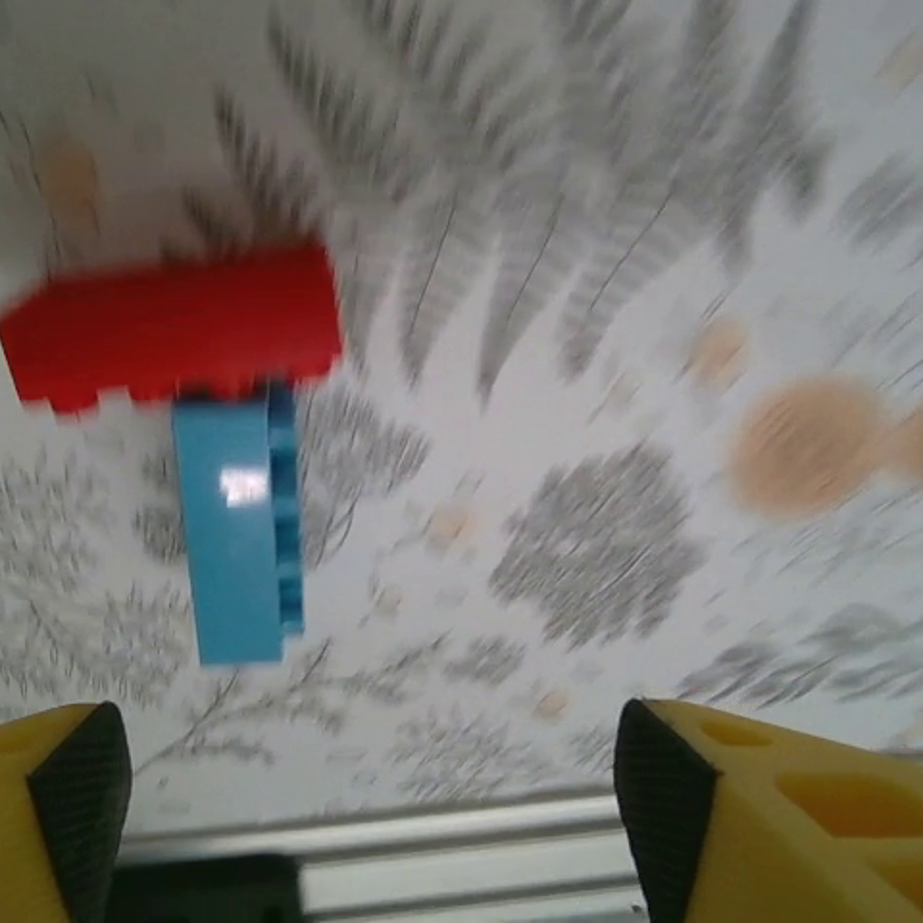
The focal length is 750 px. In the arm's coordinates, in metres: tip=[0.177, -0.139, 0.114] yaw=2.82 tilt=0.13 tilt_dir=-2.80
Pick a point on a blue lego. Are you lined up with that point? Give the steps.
Blue lego: pixel (237, 450)
Going straight down, the gripper lands at: (324, 455)
Offset right in the image ≈ -0.019 m
Offset up in the image ≈ 0.014 m
Image right, in the arm's axes = (cos(yaw), sin(yaw)) = (cos(2.82), sin(2.82)) = (-0.949, 0.316)
Image up, in the arm's axes = (-sin(yaw), cos(yaw)) = (-0.316, -0.949)
Move = offset right × image right + offset up × image up = -0.019 × (-0.949, 0.316) + 0.014 × (-0.316, -0.949) = (0.014, -0.019) m
New position = tip + move = (0.177, -0.139) + (0.014, -0.019) = (0.191, -0.158) m
Distance to move = √(0.014² + (-0.019)²) = 0.024 m
Lined up (within 0.02 m)? 0.024 ≥ 0.02, so no
